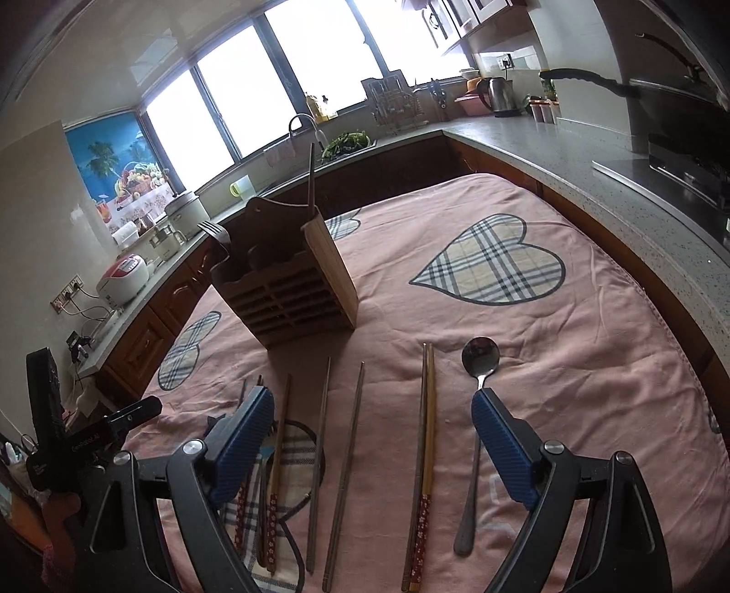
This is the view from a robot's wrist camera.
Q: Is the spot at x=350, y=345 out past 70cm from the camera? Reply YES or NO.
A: NO
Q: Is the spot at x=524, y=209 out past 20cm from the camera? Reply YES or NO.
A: YES
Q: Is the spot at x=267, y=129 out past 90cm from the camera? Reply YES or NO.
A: YES
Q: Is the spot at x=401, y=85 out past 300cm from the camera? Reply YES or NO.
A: NO
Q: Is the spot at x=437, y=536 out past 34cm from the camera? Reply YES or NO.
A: NO
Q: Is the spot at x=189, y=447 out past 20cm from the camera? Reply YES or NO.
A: NO
